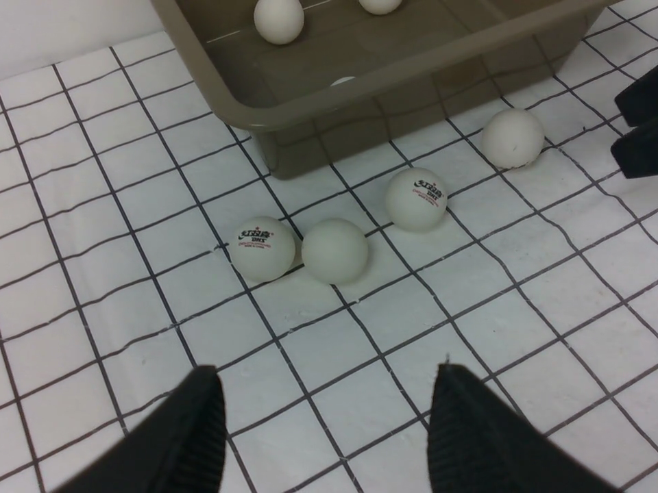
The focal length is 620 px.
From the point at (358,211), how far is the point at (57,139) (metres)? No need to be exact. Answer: 0.23
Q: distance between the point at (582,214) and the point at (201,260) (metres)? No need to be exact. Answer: 0.25
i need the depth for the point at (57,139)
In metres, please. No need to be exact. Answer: 0.45
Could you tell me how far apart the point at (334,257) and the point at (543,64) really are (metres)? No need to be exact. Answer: 0.23
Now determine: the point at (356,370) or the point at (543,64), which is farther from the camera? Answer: point at (543,64)
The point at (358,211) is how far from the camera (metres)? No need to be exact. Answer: 0.41
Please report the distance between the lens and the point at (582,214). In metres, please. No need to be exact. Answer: 0.41
